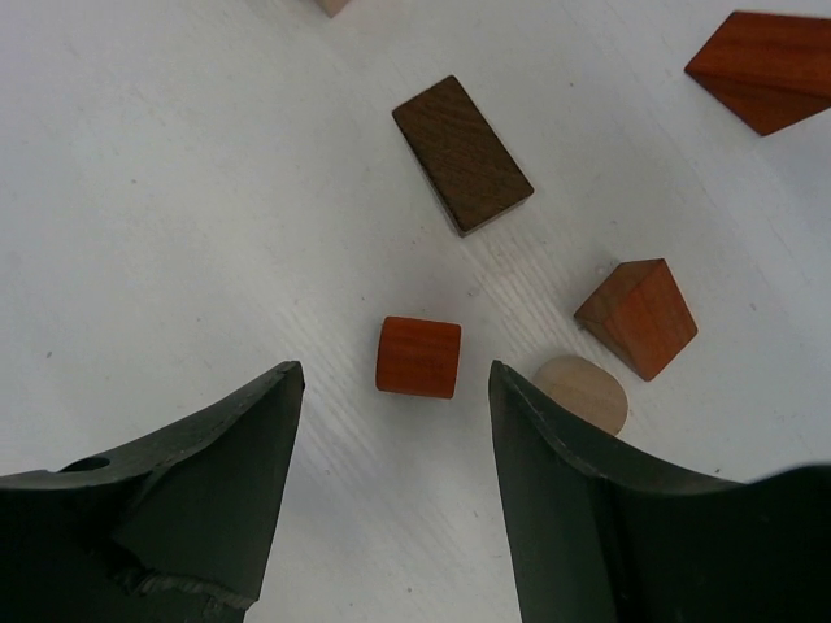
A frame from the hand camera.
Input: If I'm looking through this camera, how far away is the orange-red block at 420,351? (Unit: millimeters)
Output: 188 mm
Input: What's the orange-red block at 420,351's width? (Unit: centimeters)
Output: 3.0 cm
